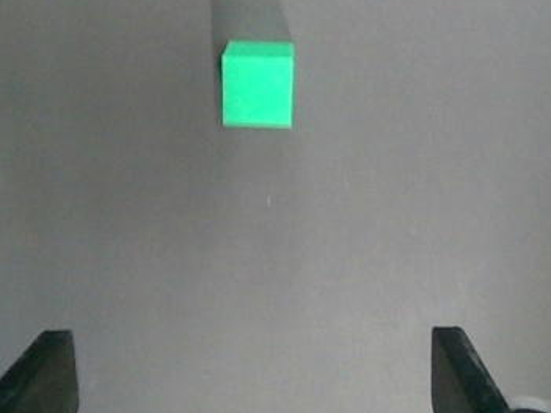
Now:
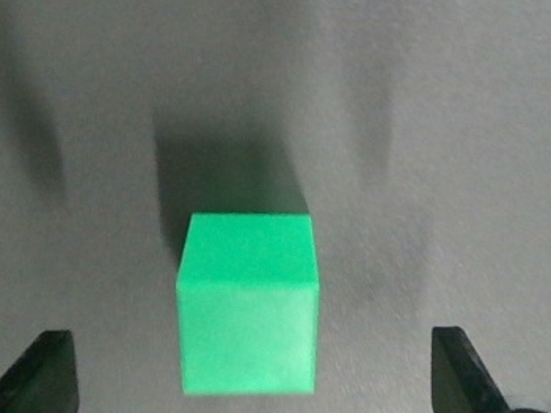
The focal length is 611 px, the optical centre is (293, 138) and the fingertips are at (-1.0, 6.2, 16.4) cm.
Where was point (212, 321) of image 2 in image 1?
[239, 77]
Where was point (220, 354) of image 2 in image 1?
[243, 97]
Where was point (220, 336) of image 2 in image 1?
[243, 87]
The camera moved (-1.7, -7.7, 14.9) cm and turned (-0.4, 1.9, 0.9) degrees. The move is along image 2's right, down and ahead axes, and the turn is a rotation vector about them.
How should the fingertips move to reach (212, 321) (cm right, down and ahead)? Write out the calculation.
In image 1: (239, 77)
Lens distortion: small
With the camera's turn undone = (239, 77) rotated by (0.4, -1.9, -0.9) degrees = (217, 73)
Parallax in y = 73 − 321 = -248 px
Pixels from centre = 73 − 138 = -65 px
Depth = (focal length × move down − pixels from centre × move ahead) / parallax = (611 × (-7.7) − (-65) × 14.9) / (-248) = (-4704.7 − (-968.5)) / (-248) = -3736.2 / (-248) = 15.1 cm
Right of the camera = (x − centre x) × depth / focal length = (212 − 293) × 15.1 / 611 = -2.0 cm
Down from the camera = (y − centre y) × depth / focal length = (321 − 138) × 15.1 / 611 = 4.5 cm
Offset = (right, down, depth) − fingertips = (-2.0, 4.5, 15.1) − (-1.0, 6.2, 16.4) = (-1.0, -1.7, -1.3) cm
Between the fingers? no
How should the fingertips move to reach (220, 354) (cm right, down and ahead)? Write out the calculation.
In image 1: (243, 97)
Lens distortion: small
With the camera's turn undone = (243, 97) rotated by (0.4, -1.9, -0.9) degrees = (222, 94)
Parallax in y = 94 − 354 = -260 px
Pixels from centre = 94 − 138 = -44 px
Depth = (focal length × move down − pixels from centre × move ahead) / parallax = (611 × (-7.7) − (-44) × 14.9) / (-260) = (-4704.7 − (-655.6)) / (-260) = -4049.1 / (-260) = 15.6 cm
Right of the camera = (x − centre x) × depth / focal length = (220 − 293) × 15.6 / 611 = -1.9 cm
Down from the camera = (y − centre y) × depth / focal length = (354 − 138) × 15.6 / 611 = 5.5 cm
Offset = (right, down, depth) − fingertips = (-1.9, 5.5, 15.6) − (-1.0, 6.2, 16.4) = (-0.9, -0.7, -0.8) cm
Between the fingers? yes
